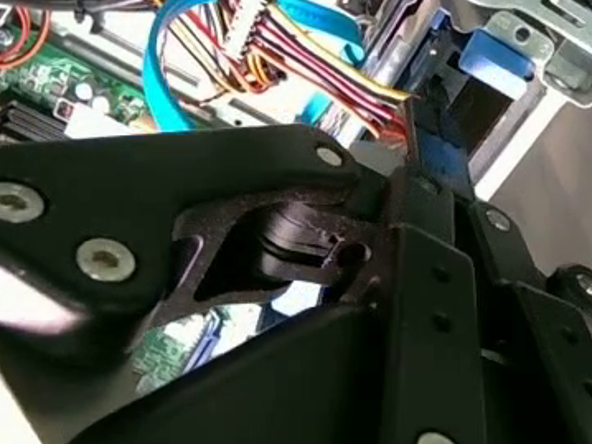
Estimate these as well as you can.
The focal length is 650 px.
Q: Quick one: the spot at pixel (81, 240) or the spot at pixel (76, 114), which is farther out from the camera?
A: The spot at pixel (76, 114)
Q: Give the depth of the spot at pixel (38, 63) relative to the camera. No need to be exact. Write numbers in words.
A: Three hundred twenty-two millimetres
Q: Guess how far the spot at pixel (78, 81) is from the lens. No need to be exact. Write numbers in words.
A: Three hundred twenty-three millimetres
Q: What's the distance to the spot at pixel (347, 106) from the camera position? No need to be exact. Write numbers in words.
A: One hundred sixty-two millimetres
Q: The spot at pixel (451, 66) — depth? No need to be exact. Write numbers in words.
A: One hundred fifty-seven millimetres
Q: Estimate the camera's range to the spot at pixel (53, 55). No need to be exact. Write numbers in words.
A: Three hundred eighteen millimetres
